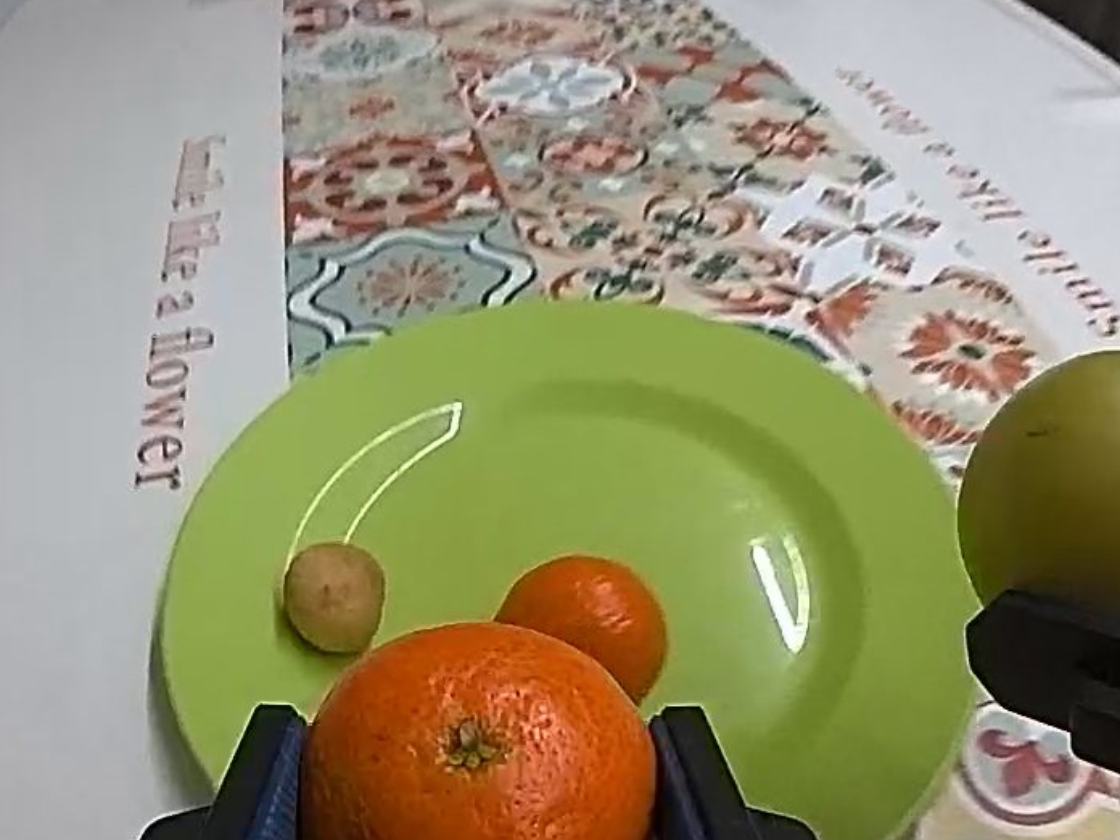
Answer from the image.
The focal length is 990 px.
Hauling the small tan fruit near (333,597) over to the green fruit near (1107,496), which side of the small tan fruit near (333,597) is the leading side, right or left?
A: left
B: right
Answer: B: right
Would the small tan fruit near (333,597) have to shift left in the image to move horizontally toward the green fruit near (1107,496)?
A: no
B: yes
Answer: A: no
